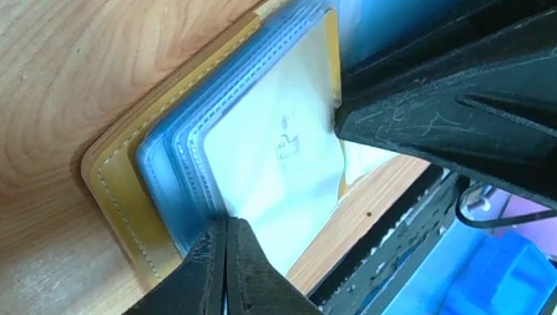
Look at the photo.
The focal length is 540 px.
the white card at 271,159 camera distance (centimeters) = 15
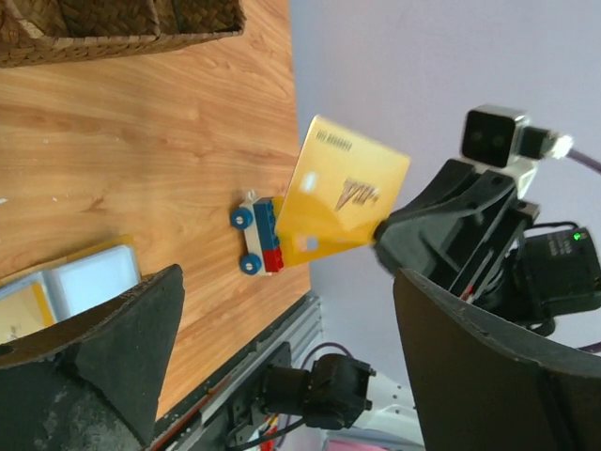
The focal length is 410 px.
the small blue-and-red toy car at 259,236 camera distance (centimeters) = 53
